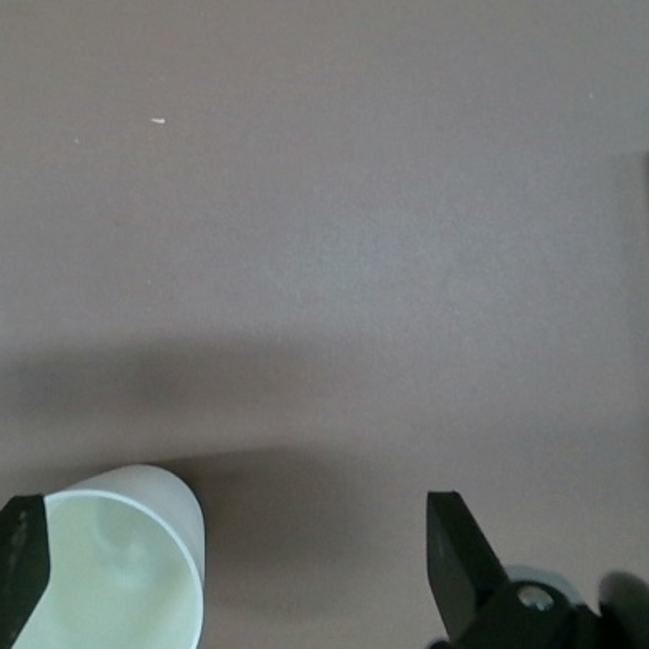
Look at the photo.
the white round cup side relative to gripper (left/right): left
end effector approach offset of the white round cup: 98 mm
